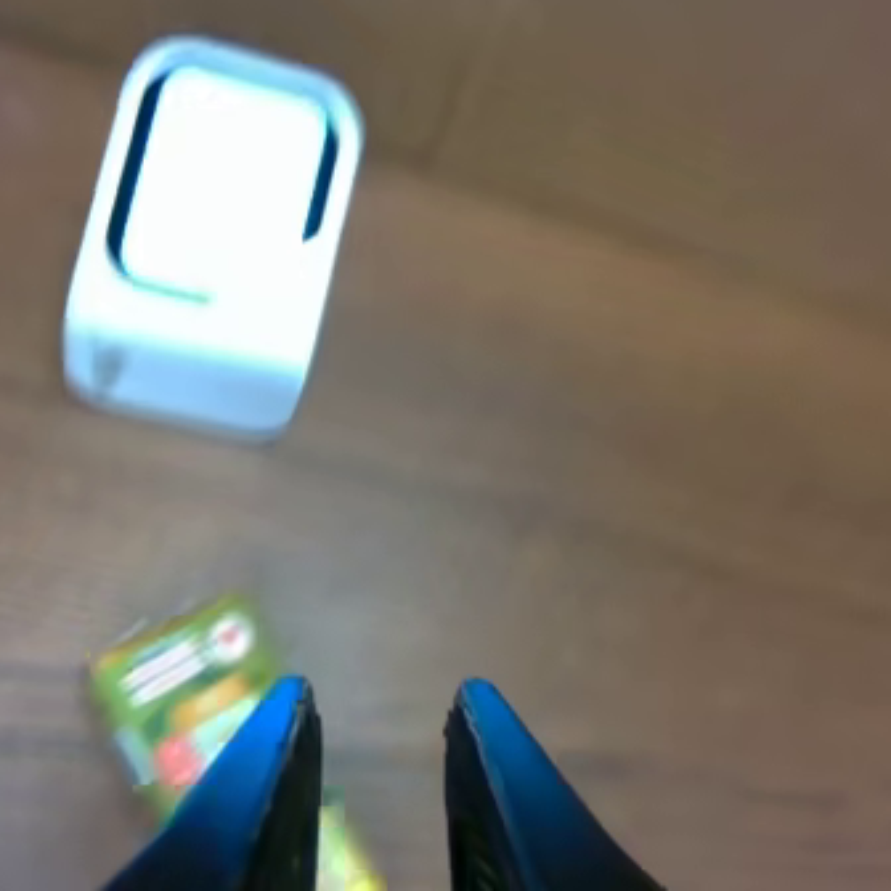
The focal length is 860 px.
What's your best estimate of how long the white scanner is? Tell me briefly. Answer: Maybe 14.4 cm.
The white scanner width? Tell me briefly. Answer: 8.8 cm, roughly.
